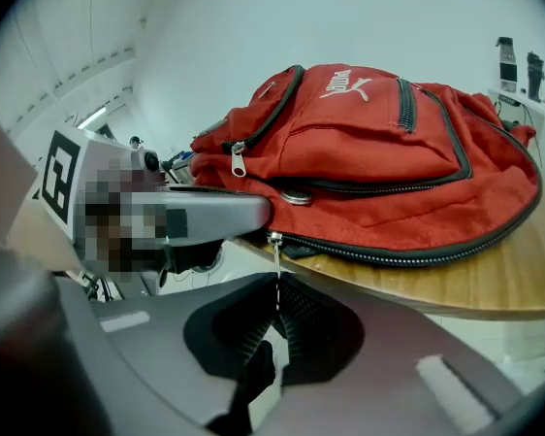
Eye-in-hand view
Pixel [233, 150] and pixel [298, 150]: which one is nearer to the camera?
Answer:
Pixel [298, 150] is nearer.
i need the depth for pixel [399, 136]
Answer:
Estimated at 3.0 in.
Range to pixel [252, 221]?
Answer:
4.3 in, roughly.
Estimate how far from the lens pixel [157, 214] is.
Answer:
Estimated at 3.1 in.
